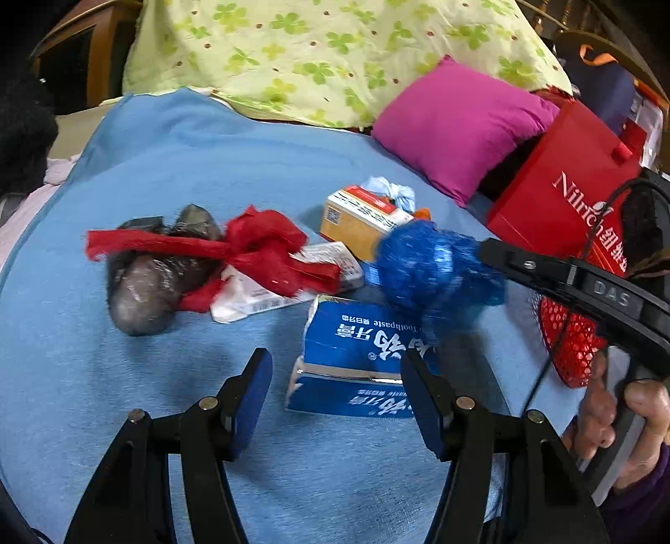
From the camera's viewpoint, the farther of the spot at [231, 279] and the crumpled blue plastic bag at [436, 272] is the spot at [231, 279].
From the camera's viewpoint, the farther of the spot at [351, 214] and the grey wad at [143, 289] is the spot at [351, 214].
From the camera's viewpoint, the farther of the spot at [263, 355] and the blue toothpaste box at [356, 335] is the blue toothpaste box at [356, 335].
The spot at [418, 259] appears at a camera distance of 143 mm.
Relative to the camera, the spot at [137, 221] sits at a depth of 148 mm.
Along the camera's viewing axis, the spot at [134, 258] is 135 mm out.
